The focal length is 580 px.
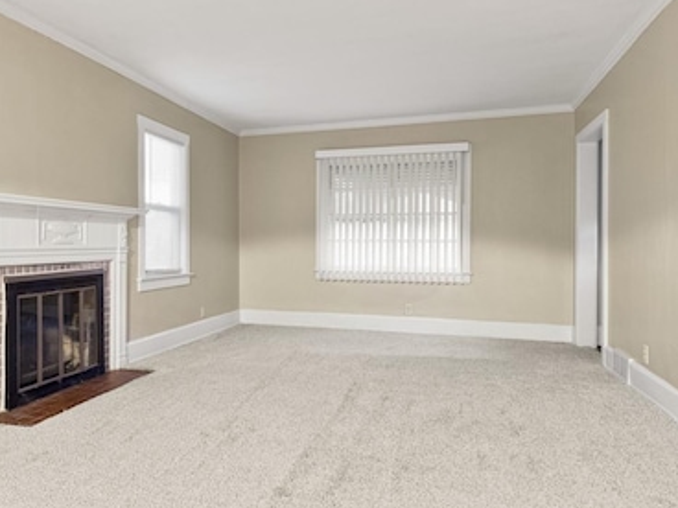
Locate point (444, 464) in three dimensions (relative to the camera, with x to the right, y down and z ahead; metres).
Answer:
(0.49, 1.02, 2.93)

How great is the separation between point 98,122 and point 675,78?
13.1 ft

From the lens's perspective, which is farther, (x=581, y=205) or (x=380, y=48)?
(x=581, y=205)

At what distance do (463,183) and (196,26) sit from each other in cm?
404

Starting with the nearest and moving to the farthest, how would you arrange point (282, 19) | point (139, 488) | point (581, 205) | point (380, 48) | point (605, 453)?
1. point (139, 488)
2. point (605, 453)
3. point (282, 19)
4. point (380, 48)
5. point (581, 205)

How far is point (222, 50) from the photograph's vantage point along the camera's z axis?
4.47 m

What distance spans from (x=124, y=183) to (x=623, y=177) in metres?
4.02

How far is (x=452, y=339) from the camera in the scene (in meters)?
6.76

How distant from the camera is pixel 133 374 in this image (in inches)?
178

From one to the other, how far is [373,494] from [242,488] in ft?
1.84

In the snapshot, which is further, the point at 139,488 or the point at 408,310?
the point at 408,310

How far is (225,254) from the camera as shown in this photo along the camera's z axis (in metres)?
7.21

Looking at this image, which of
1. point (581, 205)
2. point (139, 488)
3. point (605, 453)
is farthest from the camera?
point (581, 205)

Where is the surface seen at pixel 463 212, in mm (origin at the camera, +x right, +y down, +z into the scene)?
(1418, -496, 7102)

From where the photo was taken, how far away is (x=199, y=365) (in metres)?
4.96

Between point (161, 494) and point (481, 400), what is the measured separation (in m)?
2.46

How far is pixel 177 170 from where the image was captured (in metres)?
6.01

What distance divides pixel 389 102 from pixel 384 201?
1.35 m

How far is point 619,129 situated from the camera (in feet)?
15.8

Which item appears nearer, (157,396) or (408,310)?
(157,396)

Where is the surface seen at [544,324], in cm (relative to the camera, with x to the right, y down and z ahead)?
(225, 79, 697)

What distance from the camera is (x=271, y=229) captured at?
7600 millimetres

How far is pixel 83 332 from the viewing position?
4369 millimetres
